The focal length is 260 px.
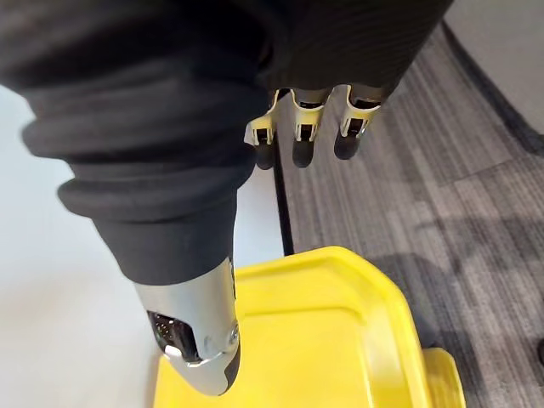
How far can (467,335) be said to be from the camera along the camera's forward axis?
46.1cm

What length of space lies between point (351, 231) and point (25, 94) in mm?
683

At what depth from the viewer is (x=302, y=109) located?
13.3 centimetres

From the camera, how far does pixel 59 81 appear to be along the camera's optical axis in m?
0.040

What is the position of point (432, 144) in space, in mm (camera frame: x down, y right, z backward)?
(-162, 390, -606)

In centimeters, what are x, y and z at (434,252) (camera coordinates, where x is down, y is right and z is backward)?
(8.2, 35.0, -53.6)

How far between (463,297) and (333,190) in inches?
15.24

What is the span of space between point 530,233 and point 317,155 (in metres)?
0.533

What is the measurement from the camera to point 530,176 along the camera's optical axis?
47.3cm

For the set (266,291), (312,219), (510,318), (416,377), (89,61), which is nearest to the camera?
(89,61)

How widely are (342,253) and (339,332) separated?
68 millimetres

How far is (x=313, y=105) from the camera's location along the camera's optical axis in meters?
0.127

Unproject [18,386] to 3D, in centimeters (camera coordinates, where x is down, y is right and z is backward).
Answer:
(17.7, -25.4, -25.2)

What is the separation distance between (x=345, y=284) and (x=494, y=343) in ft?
1.385

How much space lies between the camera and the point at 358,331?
0.199 m

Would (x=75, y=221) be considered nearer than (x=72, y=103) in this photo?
No

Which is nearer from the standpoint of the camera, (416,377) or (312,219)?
(416,377)

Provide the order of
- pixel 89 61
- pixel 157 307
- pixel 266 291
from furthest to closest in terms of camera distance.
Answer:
pixel 266 291 → pixel 157 307 → pixel 89 61

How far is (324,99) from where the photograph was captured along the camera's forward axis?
12.5 centimetres

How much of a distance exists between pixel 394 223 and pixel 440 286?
162 mm

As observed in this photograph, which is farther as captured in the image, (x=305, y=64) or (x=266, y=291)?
(x=266, y=291)

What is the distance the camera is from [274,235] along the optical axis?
2.398 feet

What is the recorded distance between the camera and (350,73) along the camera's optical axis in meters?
0.068
